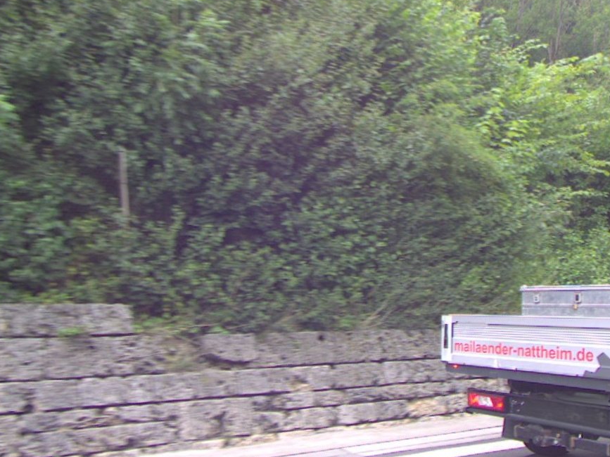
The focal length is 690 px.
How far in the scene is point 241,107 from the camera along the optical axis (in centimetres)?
778

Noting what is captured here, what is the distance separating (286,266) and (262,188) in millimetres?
868

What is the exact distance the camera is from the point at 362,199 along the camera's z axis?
8611 mm

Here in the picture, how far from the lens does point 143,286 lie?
270 inches

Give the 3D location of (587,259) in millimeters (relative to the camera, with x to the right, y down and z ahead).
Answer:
(2459, 272, 6184)

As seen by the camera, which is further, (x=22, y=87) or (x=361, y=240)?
(x=361, y=240)

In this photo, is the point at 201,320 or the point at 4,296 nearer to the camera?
the point at 4,296

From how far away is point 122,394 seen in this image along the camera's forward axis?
6287mm

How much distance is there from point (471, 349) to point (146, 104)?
442 centimetres

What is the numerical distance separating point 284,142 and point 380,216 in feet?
5.44

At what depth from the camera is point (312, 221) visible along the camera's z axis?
8.02m

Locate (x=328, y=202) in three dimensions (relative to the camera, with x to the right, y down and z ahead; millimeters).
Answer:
(271, -293, 8235)

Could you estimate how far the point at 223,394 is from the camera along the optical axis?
679 cm

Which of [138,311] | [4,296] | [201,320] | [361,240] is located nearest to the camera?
[4,296]

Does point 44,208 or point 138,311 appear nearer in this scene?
point 44,208

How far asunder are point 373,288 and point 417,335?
3.69 m

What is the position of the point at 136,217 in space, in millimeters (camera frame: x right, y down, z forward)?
(-1864, -111, 7542)

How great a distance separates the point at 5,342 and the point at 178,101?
2887mm

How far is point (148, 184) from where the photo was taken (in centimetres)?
733

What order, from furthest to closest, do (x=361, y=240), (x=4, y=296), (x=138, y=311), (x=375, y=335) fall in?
(x=361, y=240)
(x=138, y=311)
(x=4, y=296)
(x=375, y=335)

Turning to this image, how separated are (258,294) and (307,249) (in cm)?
78

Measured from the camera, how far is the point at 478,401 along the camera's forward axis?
4.92 meters

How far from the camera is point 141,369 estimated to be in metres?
6.40
